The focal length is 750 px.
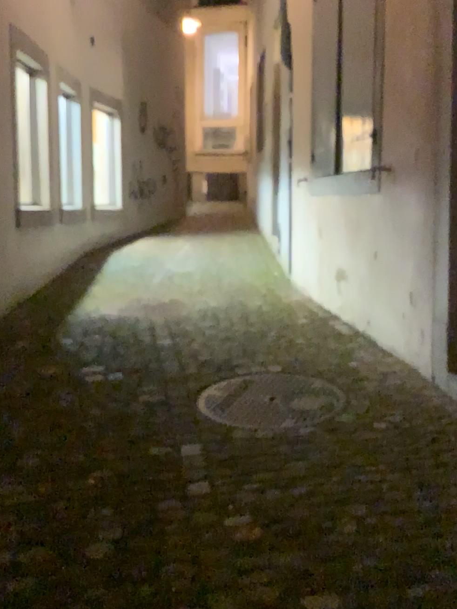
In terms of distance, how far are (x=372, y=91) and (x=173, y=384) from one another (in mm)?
2101

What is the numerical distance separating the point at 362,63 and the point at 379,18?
55cm

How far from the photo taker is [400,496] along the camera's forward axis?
2.60 m

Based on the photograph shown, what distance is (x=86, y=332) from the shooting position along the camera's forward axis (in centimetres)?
474

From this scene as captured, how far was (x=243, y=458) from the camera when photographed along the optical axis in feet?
9.69

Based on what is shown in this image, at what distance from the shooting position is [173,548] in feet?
7.65

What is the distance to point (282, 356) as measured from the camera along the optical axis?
420 centimetres

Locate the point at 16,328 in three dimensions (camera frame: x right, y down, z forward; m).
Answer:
(-1.34, 0.15, 4.81)

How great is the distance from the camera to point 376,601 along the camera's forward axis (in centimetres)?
204

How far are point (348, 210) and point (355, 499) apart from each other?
2641mm

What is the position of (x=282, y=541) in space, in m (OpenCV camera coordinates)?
(0.17, 0.74, 2.35)

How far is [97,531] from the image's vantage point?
245 cm

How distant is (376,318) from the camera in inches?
174

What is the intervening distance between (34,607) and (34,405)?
1553mm

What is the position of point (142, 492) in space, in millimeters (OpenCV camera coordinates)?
(-303, 667, 2692)

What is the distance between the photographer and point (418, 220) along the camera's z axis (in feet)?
12.3
